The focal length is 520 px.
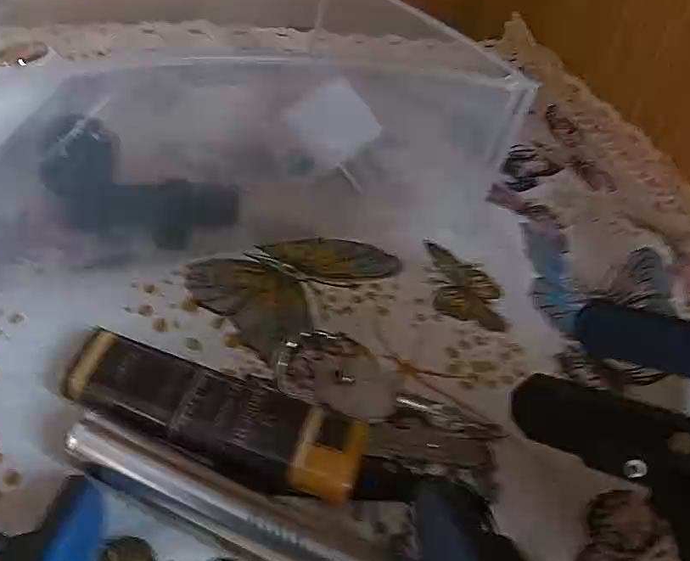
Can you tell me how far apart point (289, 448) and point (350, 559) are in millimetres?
30

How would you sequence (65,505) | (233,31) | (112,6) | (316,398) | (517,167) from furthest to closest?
(233,31) > (517,167) > (112,6) > (316,398) > (65,505)

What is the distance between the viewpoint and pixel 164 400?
0.382ft

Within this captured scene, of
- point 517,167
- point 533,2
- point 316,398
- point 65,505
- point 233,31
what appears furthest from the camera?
point 533,2

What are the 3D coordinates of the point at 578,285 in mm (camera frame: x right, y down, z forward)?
(108, -1, 224)

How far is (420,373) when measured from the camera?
6.24 inches

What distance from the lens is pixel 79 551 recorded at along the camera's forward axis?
0.076 metres

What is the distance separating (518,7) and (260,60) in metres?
0.384

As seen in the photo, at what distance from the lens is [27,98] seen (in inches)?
3.95

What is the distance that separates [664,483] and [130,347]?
0.132 m

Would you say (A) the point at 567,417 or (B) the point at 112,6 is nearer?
(A) the point at 567,417

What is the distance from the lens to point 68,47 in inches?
10.22

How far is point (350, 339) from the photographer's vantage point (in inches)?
6.29

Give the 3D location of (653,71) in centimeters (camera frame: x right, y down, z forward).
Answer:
(23.1, -15.9, 31.4)

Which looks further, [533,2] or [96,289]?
[533,2]

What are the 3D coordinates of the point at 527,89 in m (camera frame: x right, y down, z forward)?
(0.070, -0.073, 0.180)

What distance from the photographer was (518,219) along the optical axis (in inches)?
9.72

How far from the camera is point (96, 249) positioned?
149 mm

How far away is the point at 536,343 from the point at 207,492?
133 mm

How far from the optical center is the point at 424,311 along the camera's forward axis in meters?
0.178

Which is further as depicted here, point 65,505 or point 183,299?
point 183,299

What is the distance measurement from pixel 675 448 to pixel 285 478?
3.52 inches

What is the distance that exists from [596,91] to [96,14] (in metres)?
0.353
